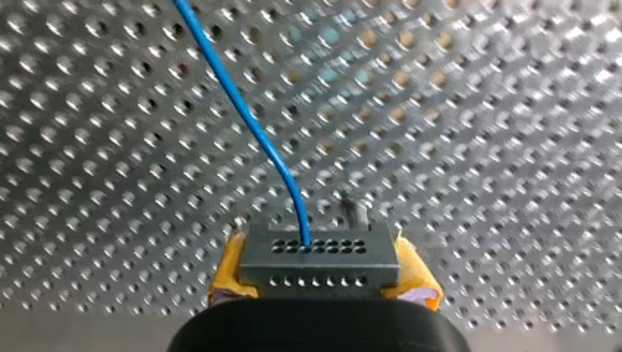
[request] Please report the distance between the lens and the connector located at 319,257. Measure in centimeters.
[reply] Roughly 11.5 centimeters.
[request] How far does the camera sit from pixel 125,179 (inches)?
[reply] Maybe 10.7 inches.
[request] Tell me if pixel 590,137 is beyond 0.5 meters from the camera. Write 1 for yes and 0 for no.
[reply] 0
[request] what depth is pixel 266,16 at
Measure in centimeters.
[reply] That's 22.7 centimeters.
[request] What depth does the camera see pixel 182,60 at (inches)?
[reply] It's about 9.4 inches away.
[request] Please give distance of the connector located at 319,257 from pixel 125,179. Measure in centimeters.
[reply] About 19.8 centimeters apart.
